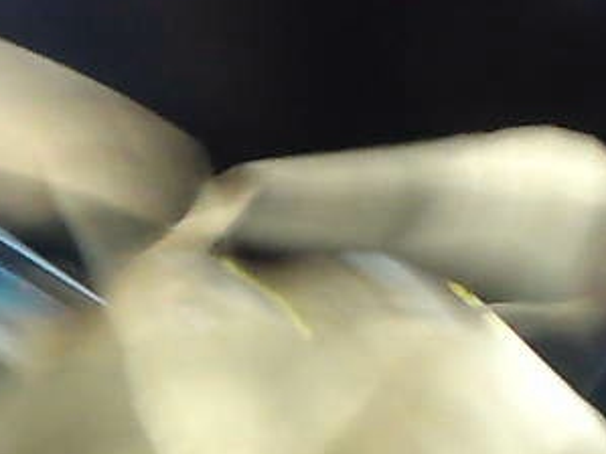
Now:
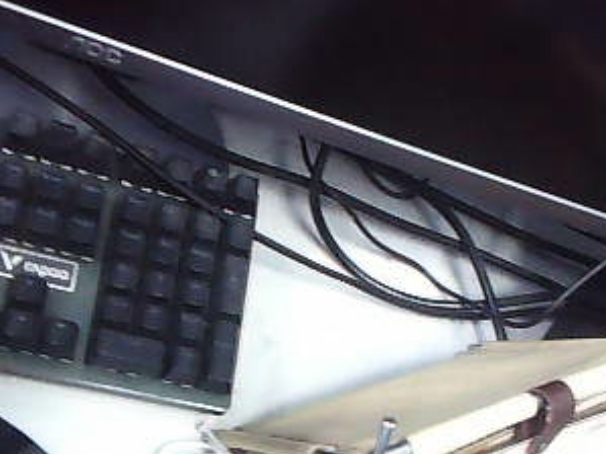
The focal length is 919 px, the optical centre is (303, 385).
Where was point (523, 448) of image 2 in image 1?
out of view
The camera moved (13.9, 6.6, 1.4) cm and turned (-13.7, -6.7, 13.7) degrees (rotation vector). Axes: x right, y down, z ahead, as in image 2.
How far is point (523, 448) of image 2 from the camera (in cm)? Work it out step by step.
Match in image 1: out of view, so can't triangulate
Depth by eye: about 42.9 cm
